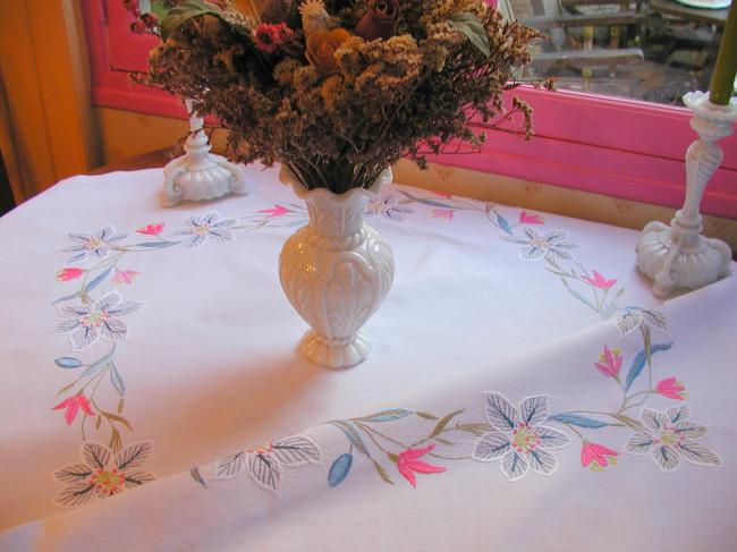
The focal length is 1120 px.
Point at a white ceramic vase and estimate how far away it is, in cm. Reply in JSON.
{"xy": [336, 271], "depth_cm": 122.1}
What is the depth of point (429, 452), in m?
1.154
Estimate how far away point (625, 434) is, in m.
1.187
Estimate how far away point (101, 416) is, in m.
1.215
